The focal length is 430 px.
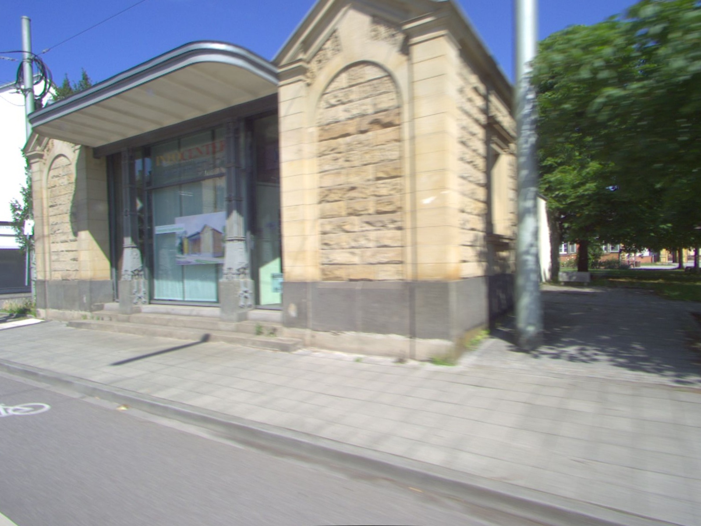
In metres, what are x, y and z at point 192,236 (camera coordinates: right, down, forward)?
(-3.37, -0.54, 9.36)

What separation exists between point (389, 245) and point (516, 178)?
17398 mm

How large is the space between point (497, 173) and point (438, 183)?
928 mm

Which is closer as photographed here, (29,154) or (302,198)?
(302,198)

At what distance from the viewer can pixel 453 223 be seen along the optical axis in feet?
24.2

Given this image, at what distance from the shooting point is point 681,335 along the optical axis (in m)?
6.61

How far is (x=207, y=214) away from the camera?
9.08m

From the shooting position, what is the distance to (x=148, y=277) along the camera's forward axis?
10.6 m

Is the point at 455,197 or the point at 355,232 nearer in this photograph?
the point at 355,232

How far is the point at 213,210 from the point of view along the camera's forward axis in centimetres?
832

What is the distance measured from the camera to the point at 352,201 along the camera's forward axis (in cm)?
650

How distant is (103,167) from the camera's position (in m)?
11.4

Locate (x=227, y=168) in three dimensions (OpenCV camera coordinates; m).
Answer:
(-2.43, -1.81, 8.67)

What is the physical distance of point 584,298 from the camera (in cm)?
1088

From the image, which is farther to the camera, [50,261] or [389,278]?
[50,261]

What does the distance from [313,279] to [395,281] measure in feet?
5.11

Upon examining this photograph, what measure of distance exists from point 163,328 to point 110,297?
8.42 feet

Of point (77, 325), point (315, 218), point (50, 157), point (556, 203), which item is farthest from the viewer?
point (556, 203)

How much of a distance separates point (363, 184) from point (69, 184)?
8.67 metres

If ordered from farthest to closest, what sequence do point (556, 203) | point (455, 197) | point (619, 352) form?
point (556, 203) > point (455, 197) > point (619, 352)

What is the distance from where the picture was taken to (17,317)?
1218cm

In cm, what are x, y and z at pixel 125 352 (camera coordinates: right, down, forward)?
(-365, 141, 713)

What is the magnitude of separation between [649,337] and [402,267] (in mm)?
3999
